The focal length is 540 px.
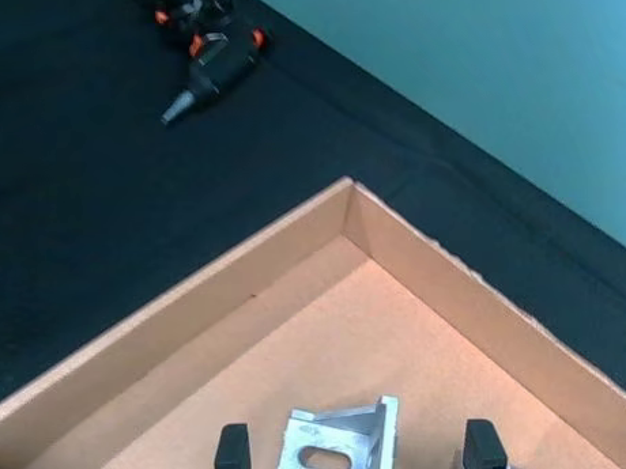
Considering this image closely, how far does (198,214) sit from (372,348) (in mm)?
124

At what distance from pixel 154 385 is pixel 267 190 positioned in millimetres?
134

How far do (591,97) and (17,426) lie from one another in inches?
23.55

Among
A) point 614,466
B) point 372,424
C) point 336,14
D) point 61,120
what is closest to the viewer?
point 372,424

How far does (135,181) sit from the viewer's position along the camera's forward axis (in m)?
0.31

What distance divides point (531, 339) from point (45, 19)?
39.7 cm

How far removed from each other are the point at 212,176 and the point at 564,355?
0.698 feet

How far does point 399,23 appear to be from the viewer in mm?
715

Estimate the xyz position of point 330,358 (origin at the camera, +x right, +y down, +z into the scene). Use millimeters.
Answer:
(8, 60, 255)

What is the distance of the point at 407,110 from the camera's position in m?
0.38

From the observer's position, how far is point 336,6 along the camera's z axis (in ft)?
2.57

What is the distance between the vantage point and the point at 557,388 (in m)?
0.24

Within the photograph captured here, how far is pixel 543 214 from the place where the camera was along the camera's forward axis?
0.33 metres

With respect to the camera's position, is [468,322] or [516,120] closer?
[468,322]

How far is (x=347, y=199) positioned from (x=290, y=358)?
0.291ft

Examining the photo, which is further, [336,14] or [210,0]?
[336,14]

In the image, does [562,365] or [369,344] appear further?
[369,344]

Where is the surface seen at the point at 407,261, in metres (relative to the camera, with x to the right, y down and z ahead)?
(0.049, 0.014, 0.275)

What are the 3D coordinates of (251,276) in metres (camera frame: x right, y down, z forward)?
(-0.030, 0.021, 0.259)

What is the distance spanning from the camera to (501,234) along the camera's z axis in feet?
1.05

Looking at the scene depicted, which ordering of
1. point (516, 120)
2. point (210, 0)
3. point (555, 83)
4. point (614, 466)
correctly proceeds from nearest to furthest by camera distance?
point (614, 466) → point (210, 0) → point (555, 83) → point (516, 120)

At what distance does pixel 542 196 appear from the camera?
344mm

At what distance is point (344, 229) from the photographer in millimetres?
302
